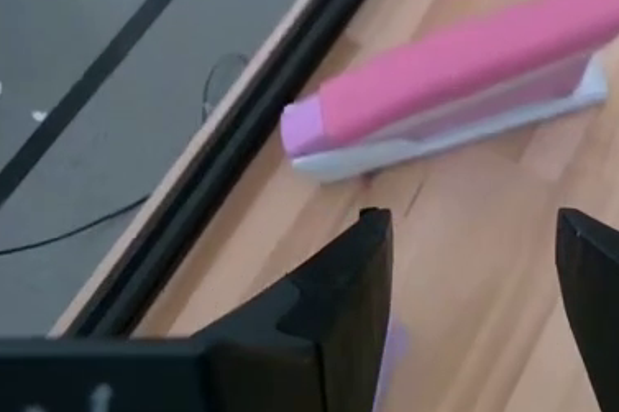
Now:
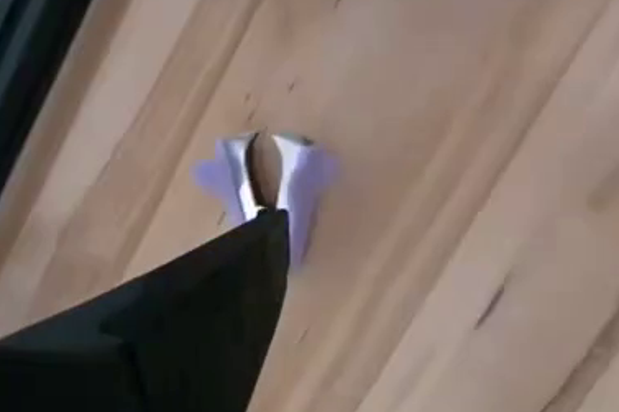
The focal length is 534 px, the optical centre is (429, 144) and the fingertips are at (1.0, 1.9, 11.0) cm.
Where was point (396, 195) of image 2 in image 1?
[456, 360]
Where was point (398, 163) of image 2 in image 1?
[456, 333]
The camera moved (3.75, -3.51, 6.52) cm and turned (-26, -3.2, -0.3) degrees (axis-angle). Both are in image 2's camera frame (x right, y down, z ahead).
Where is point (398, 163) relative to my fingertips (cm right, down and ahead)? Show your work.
Same point in image 1: (456, 333)
Lens distortion: small
Without the rotation = (456, 333) rotated by (26, 3.2, 0.3) degrees = (484, 83)
Parallax in x = 484 - 398 = 86 px
Pixels from centre = 484 - 429 = 55 px
Depth = (focal length × move right - pixels from centre × move ahead) / parallax = (534 × 3.75 - 55 × 6.52) / 86 = (2002.5 - 358.6) / 86 = 1643.9 / 86 = 19.1 cm
Right of the camera = (x - centre x) × depth / focal length = (398 - 429) × 19.1 / 534 = -1.1 cm
Down from the camera = (y - centre y) × depth / focal length = (163 - 144) × 19.1 / 534 = 0.7 cm
From the fingertips = (right, down, depth) - fingertips = (-1.1, 0.7, 19.1) - (1.0, 1.9, 11.0) = (-2.1, -1.2, 8.1) cm
Would closing now pinch that exact spot? no
